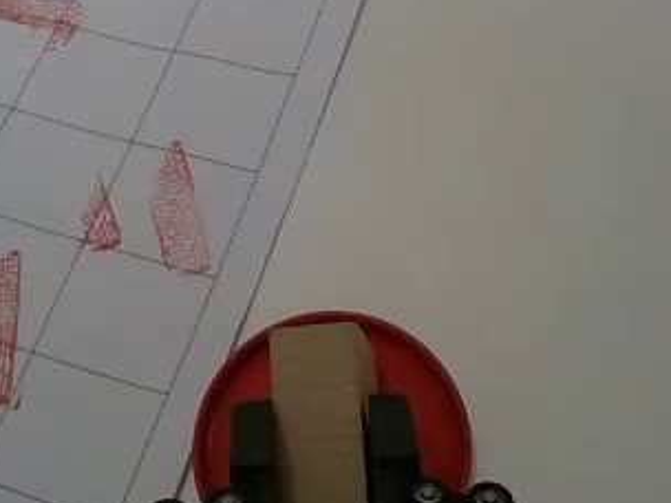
Between the point at (x=239, y=409) and the point at (x=504, y=429), the lens is nearest to the point at (x=239, y=409).
The segment joining the point at (x=40, y=51) and the point at (x=261, y=153) has a length of 0.079 metres.
The point at (x=40, y=51) has a depth from the camera of 0.261 metres.
From where the picture was taken, the point at (x=367, y=54) is about 0.252 metres away.
From the viewpoint of this photo, the point at (x=246, y=250) is 0.233 metres away.
